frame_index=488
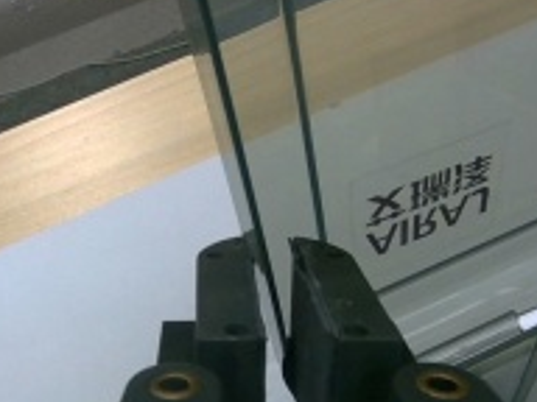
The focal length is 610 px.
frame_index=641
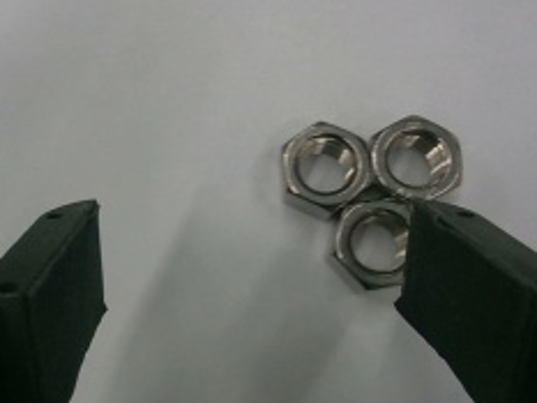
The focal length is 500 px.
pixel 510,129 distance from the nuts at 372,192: 1.8 in
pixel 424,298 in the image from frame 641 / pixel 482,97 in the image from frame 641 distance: 2.8 in
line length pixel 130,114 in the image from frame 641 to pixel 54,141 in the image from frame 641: 0.9 in
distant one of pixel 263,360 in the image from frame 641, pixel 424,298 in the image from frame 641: Pixel 263,360 in the image from frame 641
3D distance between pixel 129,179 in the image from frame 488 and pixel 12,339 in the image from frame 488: 3.6 in
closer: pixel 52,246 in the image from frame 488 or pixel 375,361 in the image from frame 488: Pixel 375,361 in the image from frame 488
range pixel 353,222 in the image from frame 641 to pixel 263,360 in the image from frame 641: 1.6 in
